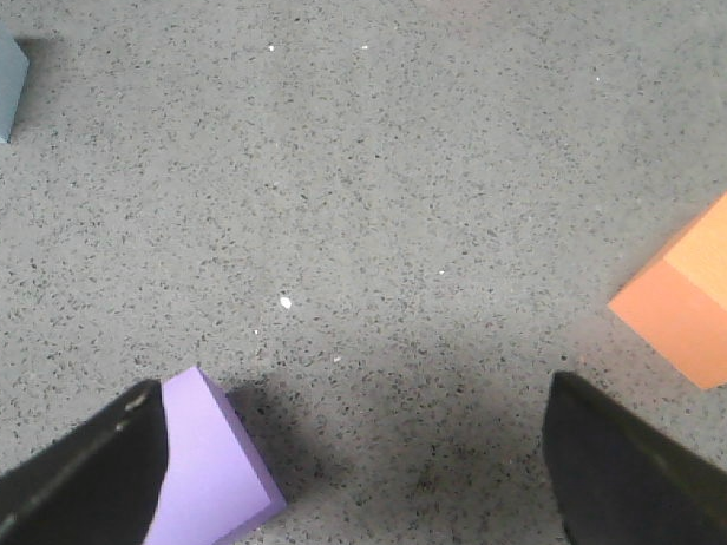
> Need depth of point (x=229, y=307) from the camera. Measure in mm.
297 mm.
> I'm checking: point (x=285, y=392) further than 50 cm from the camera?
No.
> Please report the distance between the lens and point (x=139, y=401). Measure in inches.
4.0 in.
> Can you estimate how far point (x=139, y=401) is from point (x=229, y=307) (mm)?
198 mm.
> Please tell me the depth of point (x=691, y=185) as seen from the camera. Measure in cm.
33.3 cm.
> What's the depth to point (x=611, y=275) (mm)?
311 mm.
